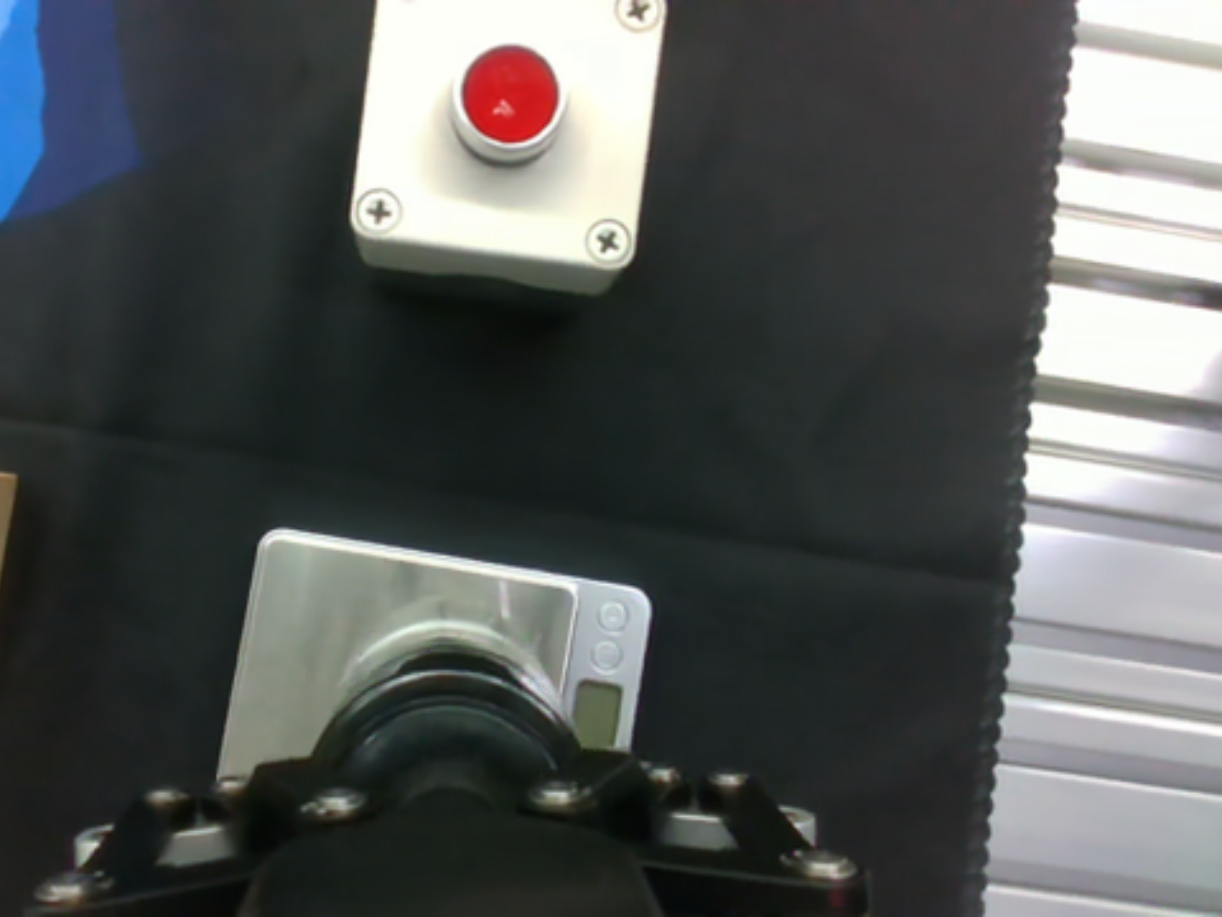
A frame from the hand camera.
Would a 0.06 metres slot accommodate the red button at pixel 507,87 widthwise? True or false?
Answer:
True.
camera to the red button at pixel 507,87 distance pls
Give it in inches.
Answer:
It's about 11.2 inches away.
